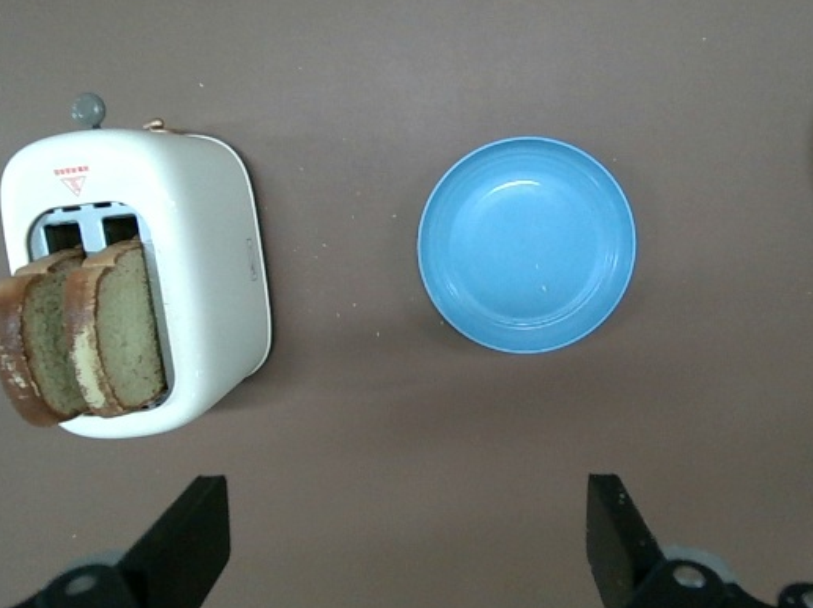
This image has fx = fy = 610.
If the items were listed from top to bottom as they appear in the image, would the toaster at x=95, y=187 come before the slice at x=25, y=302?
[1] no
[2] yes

[2]

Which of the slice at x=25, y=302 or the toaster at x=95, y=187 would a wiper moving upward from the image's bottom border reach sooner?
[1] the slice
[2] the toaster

[1]

